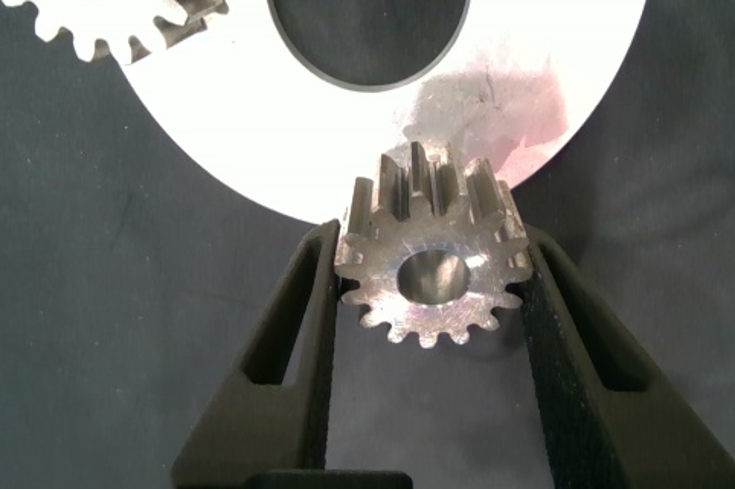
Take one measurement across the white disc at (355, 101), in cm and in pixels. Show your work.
Real span ≈ 13.0 cm
Edge pixels: (144, 101), (598, 101)
Span in pixels = 598 − 144 = 454 px
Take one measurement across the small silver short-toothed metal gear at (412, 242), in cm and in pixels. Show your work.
Real span ≈ 4.1 cm
Edge pixels: (345, 224), (530, 275)
Span in pixels = √((530 − 345)² + (275 − 224)²) = 192 px
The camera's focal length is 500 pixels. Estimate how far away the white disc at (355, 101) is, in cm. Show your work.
Depth = focal length × real span ÷ span in pixels = 500 × 13.0 ÷ 454 = 14.3 cm
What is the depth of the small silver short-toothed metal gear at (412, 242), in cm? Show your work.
Depth = focal length × real span ÷ span in pixels = 500 × 4.1 ÷ 192 = 10.7 cm
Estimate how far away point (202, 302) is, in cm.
18.6
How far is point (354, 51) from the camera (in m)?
0.137
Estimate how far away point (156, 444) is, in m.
0.231
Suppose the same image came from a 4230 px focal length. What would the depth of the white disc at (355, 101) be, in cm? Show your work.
Depth = focal length × real span ÷ span in pixels = 4230 × 13.0 ÷ 454 = 121.1 cm
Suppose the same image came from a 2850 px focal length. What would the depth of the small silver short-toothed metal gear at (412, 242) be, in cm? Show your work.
Depth = focal length × real span ÷ span in pixels = 2850 × 4.1 ÷ 192 = 60.9 cm
